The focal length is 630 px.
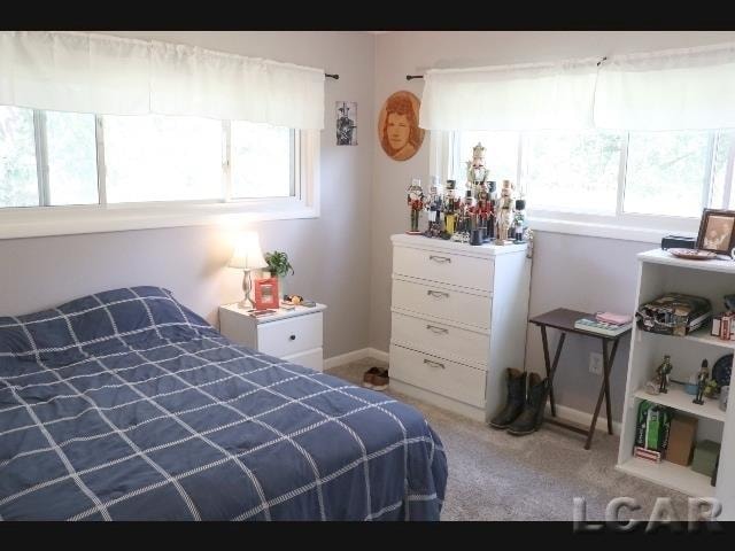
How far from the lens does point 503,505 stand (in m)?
2.62

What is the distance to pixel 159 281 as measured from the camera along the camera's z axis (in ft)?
11.0

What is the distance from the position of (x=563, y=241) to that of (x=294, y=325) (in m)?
1.56

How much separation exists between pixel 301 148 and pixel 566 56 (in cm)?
167

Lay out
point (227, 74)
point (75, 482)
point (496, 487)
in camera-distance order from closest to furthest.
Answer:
point (75, 482)
point (496, 487)
point (227, 74)

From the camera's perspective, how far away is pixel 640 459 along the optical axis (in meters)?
2.98

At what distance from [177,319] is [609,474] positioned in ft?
7.21

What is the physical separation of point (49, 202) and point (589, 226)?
2709 millimetres

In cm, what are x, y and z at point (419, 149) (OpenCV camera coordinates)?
(34, -81, 403)

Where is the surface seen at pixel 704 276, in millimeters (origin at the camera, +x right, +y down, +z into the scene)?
(1578, 3, 2928)

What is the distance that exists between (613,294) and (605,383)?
1.53ft

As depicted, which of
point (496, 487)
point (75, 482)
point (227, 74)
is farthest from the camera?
point (227, 74)

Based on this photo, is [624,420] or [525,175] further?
[525,175]

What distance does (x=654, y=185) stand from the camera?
3.15m

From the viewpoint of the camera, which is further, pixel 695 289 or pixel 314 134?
pixel 314 134

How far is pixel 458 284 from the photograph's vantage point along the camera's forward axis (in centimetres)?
342

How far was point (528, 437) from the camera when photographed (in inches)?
129

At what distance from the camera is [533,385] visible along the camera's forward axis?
342 cm

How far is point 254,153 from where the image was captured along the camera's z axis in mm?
3781

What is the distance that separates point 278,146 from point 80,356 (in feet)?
5.89

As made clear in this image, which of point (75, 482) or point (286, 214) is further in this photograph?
point (286, 214)

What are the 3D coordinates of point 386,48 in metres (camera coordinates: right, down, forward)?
(0.12, -1.49, 4.11)

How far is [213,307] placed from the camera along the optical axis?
3.60 metres
